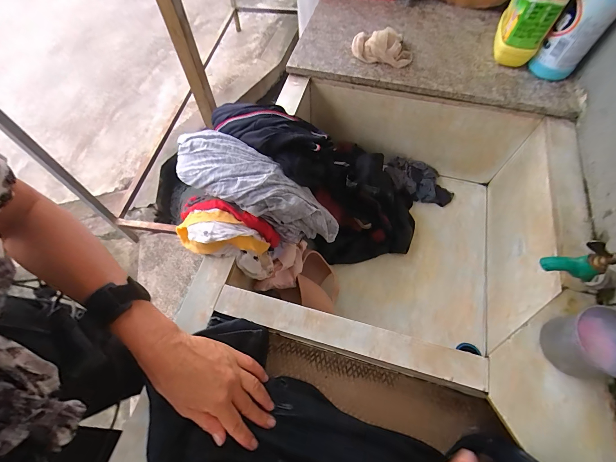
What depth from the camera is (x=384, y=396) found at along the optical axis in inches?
15.55

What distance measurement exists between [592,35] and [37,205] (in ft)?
2.782

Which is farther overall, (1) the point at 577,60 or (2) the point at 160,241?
(2) the point at 160,241

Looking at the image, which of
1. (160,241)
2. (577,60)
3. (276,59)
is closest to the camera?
(577,60)

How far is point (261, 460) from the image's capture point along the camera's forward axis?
1.092 ft

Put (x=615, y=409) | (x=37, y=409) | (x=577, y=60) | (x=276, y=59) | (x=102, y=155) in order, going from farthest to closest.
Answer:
(x=276, y=59) > (x=102, y=155) > (x=577, y=60) > (x=615, y=409) > (x=37, y=409)

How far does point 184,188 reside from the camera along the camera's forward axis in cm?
169.6

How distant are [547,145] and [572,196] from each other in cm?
12.6

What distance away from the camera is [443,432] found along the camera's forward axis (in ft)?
1.242

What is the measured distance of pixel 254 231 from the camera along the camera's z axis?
0.425 m

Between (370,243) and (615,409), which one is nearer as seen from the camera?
(615,409)

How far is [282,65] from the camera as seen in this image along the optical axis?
6.401ft

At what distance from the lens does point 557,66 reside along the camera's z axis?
21.68 inches

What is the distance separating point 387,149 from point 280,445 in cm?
63.4

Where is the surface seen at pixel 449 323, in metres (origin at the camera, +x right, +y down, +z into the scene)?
(0.283, 0.185, 0.580)

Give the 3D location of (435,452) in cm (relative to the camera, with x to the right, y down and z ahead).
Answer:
(15.6, 27.2, 35.5)

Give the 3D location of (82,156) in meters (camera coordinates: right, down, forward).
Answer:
(-1.265, -0.418, 1.626)

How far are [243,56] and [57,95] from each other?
121.2 centimetres

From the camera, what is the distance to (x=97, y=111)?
1810mm

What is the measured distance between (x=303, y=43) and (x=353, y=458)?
28.15 inches

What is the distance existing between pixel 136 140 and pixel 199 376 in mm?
1755

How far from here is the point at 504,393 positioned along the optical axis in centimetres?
33.6
